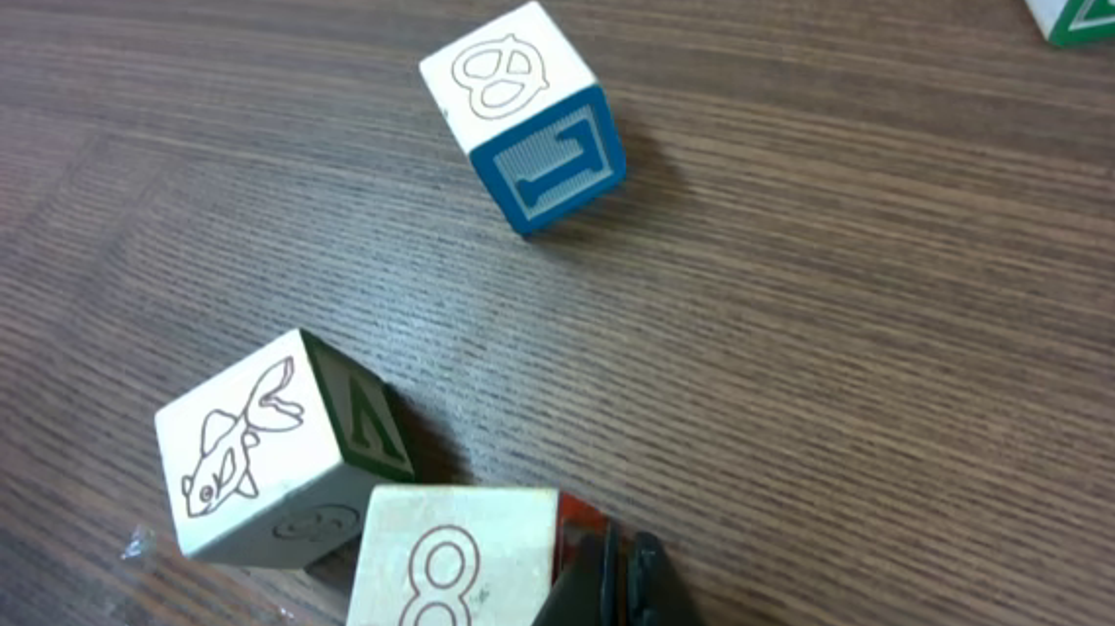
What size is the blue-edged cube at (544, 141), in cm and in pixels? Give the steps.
True span ≈ 4.2 cm
Edges: (479, 27), (580, 204)
Span in pixels = √((580 − 479)² + (204 − 27)²) = 204 px
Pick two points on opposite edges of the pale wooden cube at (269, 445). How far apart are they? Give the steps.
True span ≈ 3.8 cm
Edges: (225, 371), (330, 548)
Span in pixels = √((330 − 225)² + (548 − 371)²) = 206 px
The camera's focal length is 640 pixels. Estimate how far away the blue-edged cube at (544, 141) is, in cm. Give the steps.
Depth = focal length × true span ÷ span in pixels = 640 × 4.2 ÷ 204 = 13.2 cm
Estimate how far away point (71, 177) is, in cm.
19.1
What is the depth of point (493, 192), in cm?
13.1
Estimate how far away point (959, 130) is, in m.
0.136
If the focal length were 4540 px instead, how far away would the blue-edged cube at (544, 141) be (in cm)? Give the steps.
Depth = focal length × true span ÷ span in pixels = 4540 × 4.2 ÷ 204 = 93.5 cm
